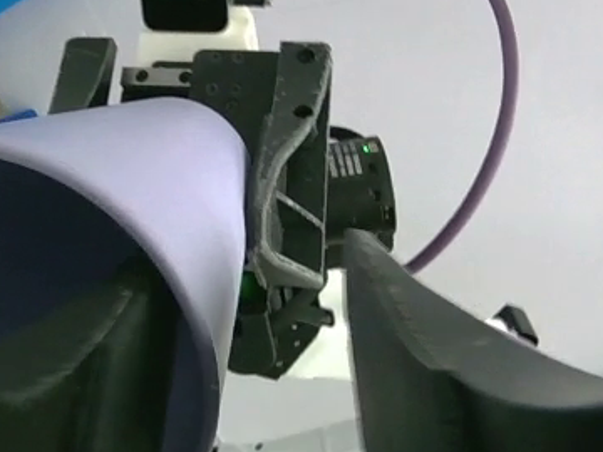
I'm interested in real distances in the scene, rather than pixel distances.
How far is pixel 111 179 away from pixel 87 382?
41mm

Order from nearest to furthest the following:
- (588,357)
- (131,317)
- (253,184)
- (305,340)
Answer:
(131,317) < (253,184) < (305,340) < (588,357)

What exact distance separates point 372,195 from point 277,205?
120 mm

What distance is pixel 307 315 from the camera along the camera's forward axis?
0.39m

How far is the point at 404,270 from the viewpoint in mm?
117

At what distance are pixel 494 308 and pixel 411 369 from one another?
2.640 feet

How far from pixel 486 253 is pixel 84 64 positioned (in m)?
0.66

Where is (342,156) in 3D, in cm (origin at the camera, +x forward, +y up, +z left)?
(34.4, 3.7, -2.1)

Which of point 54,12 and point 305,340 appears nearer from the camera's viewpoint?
point 305,340

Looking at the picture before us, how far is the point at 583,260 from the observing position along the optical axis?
2.704 ft

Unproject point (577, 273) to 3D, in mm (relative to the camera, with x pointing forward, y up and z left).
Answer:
(831, -56, -335)

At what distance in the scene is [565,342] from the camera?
33.98 inches

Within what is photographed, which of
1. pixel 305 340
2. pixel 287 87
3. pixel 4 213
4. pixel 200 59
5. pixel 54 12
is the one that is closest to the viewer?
pixel 4 213

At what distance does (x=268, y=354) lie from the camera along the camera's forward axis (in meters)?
0.38

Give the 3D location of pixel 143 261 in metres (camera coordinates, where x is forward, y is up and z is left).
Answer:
(0.121, -0.007, 0.029)

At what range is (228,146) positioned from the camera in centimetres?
19.8

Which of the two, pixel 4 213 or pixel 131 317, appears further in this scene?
pixel 4 213

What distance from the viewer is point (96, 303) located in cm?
9.9

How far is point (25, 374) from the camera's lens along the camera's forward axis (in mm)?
71

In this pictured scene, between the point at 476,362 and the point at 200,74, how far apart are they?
22.6 centimetres

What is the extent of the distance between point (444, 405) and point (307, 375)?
356mm

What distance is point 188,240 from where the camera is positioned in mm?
124

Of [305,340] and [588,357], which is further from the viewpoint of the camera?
[588,357]
